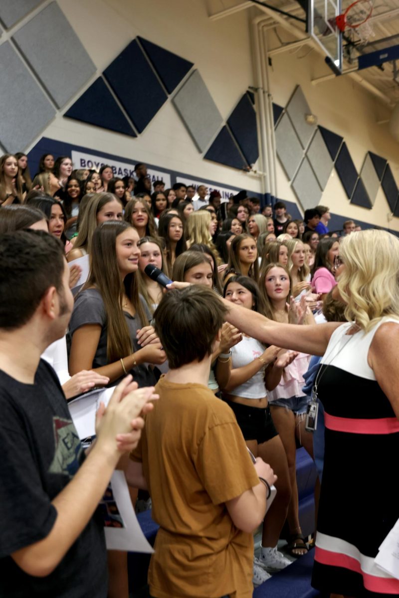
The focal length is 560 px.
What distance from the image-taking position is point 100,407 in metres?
1.24

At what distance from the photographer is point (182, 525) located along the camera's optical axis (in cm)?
144

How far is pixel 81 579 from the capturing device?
108 cm

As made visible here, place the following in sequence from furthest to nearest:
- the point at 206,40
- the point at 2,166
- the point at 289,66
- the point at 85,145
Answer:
the point at 289,66 > the point at 206,40 > the point at 85,145 > the point at 2,166

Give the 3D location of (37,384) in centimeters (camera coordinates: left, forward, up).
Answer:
(31, 108, -17)

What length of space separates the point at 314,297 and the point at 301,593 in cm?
216

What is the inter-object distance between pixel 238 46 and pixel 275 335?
971 cm

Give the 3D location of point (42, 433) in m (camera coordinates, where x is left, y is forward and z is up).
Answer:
(0.29, 1.03, -0.25)

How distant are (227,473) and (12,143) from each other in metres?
5.90

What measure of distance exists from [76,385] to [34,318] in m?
0.53

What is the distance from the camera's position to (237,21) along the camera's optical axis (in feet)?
34.2

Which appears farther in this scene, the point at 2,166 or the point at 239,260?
the point at 2,166

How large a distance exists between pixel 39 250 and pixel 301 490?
276 centimetres

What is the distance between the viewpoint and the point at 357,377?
160cm

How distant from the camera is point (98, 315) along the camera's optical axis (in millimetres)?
2186

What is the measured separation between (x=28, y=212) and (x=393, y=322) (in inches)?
51.2

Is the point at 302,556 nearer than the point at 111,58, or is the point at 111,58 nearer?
the point at 302,556

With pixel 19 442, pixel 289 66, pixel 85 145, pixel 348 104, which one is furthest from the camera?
pixel 348 104

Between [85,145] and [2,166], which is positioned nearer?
[2,166]

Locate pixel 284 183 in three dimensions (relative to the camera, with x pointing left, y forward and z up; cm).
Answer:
(-179, 1167, 244)

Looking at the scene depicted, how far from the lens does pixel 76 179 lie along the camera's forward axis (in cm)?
563

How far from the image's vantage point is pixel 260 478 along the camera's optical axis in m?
1.50

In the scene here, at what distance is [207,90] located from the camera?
9492 mm
